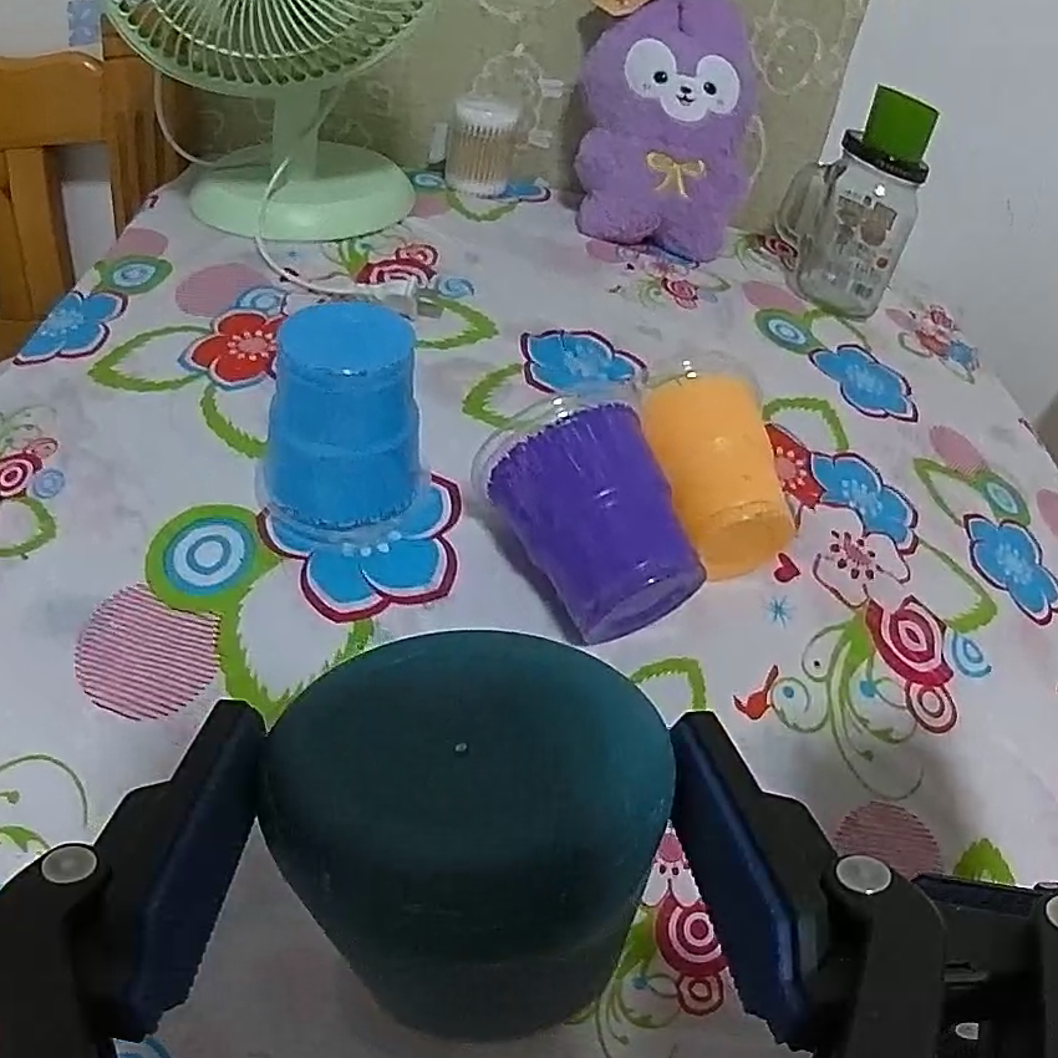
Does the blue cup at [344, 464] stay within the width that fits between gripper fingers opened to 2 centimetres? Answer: No.
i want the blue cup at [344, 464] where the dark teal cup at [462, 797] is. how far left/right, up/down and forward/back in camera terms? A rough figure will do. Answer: 5 centimetres to the right, 5 centimetres down, 21 centimetres back.
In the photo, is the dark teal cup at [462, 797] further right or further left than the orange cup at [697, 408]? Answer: Left.
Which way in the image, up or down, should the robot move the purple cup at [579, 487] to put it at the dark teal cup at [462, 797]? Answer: Down.
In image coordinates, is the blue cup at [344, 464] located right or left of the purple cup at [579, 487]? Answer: Left.
